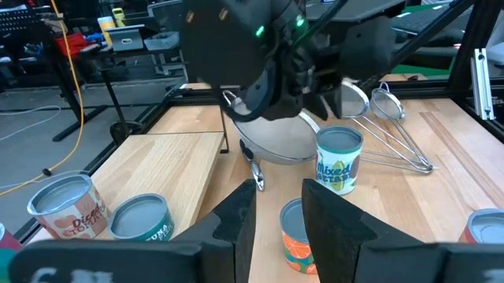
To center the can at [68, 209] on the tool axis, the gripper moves 8 inches left and 4 inches down.
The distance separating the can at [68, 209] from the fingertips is 11 inches.
